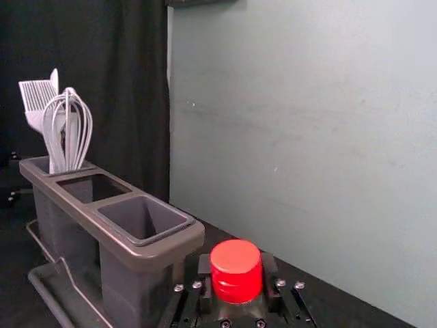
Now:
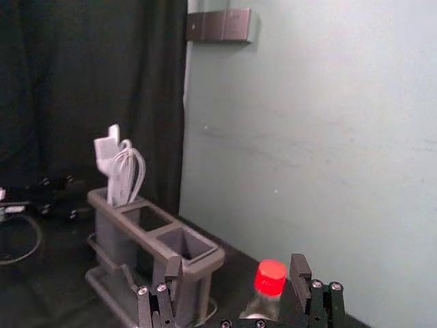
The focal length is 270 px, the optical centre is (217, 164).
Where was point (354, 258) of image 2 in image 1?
[370, 241]
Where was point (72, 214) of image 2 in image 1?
[11, 197]
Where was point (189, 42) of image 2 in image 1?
[169, 7]
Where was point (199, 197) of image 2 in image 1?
[190, 184]
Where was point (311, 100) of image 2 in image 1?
[312, 58]
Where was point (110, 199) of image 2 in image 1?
[52, 169]
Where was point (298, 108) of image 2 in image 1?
[297, 70]
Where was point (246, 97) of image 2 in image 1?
[236, 64]
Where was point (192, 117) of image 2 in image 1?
[178, 95]
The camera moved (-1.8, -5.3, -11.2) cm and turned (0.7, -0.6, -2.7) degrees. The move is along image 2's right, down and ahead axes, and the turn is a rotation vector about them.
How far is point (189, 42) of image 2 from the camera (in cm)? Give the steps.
Match in image 1: (169, 7)
Lens distortion: small
With the camera's turn undone = (169, 7) rotated by (-0.7, 0.6, 2.7) degrees = (180, 10)
Disparity in y = 10 - 42 = -32 px
Pixels from centre = 10 - 164 = -154 px
Depth = (focal length * move down - pixels from centre * move ahead) / disparity = (270 * (-5.3) - (-154) * (-11.2)) / (-32) = (-1431 - 1724.8) / (-32) = -3155.8 / (-32) = 98.6 cm
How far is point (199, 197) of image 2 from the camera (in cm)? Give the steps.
Match in image 1: (190, 184)
Lens distortion: small
With the camera's turn undone = (190, 184) rotated by (-0.7, 0.6, 2.7) degrees = (192, 186)
Disparity in y = 186 - 197 = -11 px
Pixels from centre = 186 - 164 = 22 px
Depth = (focal length * move down - pixels from centre * move ahead) / disparity = (270 * (-5.3) - 22 * (-11.2)) / (-11) = (-1431 - (-246.4)) / (-11) = -1184.6 / (-11) = 107.7 cm
